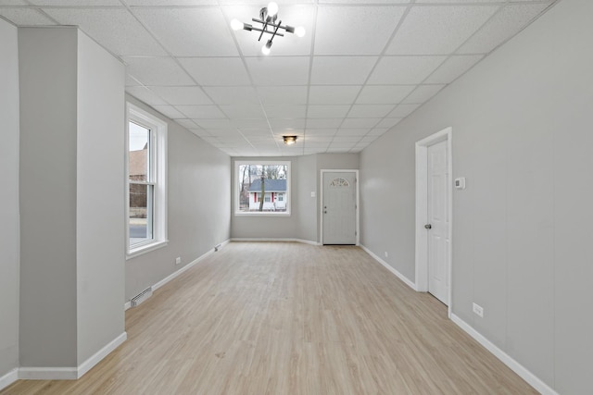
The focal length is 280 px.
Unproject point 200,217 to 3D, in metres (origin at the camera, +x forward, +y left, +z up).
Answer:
(5.74, 1.94, -0.41)

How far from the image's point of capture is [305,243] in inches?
311

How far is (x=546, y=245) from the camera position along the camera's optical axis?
6.20 feet

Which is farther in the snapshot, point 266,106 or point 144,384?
point 266,106

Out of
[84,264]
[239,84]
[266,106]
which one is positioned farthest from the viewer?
[266,106]

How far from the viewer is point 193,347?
251 cm

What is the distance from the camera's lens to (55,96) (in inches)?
82.9

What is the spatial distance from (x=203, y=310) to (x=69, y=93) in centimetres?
248

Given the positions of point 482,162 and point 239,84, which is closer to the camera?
point 482,162

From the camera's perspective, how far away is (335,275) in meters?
4.83

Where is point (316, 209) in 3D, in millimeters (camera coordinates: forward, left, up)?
(7758, -544, -329)

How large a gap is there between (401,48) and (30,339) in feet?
12.0

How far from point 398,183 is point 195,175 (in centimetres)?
372

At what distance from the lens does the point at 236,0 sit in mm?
1815

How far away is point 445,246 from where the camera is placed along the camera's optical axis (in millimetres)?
3447

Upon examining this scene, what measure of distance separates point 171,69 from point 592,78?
3154mm

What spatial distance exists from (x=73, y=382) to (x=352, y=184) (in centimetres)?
666

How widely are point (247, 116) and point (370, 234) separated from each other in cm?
395

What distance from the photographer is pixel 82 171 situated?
214cm

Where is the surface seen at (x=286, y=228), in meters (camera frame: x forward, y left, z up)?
(8.35, 0.29, -0.90)

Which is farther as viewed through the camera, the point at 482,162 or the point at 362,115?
the point at 362,115

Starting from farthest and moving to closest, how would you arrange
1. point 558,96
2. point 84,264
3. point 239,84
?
point 239,84
point 84,264
point 558,96

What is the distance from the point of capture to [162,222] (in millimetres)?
4234
